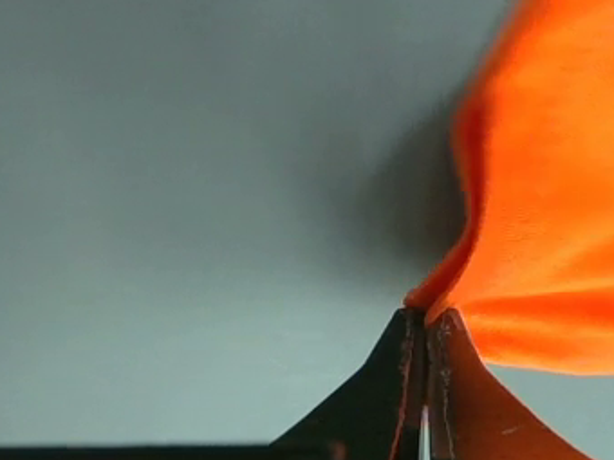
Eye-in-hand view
Pick the farther one: pixel <280, 365> or pixel <470, 170>. Answer: pixel <280, 365>
whats closer to the camera pixel <170, 404> or pixel <306, 240> Answer: pixel <306, 240>
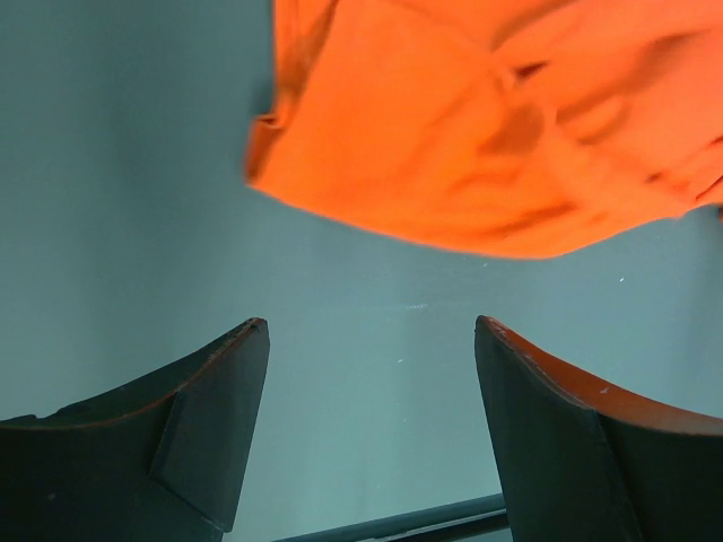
Pick the farther one: pixel <658, 265> or pixel <548, 204>. Answer: pixel <658, 265>
whats closer to the camera pixel <367, 162> or pixel <620, 313> Answer: pixel <367, 162>
